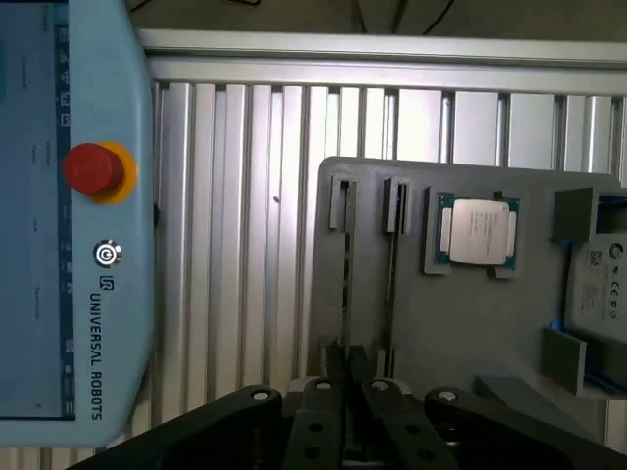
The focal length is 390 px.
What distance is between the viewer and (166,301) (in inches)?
10.75

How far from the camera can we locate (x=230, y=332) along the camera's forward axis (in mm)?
273

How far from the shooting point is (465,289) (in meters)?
0.264

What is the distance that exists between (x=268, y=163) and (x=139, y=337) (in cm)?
14.2

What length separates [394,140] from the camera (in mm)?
271

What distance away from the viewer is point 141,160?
0.232m

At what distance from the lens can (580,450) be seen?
7.5cm

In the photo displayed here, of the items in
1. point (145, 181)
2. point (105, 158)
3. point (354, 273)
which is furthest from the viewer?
point (354, 273)

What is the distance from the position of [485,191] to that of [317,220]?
0.382 feet

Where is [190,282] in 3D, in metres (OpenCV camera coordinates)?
(-0.087, 0.030, 0.273)

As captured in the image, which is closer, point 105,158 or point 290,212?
point 105,158

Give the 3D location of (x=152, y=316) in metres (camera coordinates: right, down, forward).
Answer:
(-0.101, 0.049, 0.241)

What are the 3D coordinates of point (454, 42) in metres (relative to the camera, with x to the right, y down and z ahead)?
(0.098, -0.137, 0.265)

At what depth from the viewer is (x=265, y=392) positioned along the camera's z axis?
0.101 m

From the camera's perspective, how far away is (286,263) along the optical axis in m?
0.272

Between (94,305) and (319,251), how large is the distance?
0.146m

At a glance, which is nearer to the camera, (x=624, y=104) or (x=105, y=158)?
(x=105, y=158)

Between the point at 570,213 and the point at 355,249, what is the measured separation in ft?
0.456

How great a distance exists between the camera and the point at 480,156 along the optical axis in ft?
0.881

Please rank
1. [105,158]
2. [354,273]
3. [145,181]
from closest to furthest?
[105,158], [145,181], [354,273]

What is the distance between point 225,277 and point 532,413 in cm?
20.4

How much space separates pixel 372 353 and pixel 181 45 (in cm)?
25.2
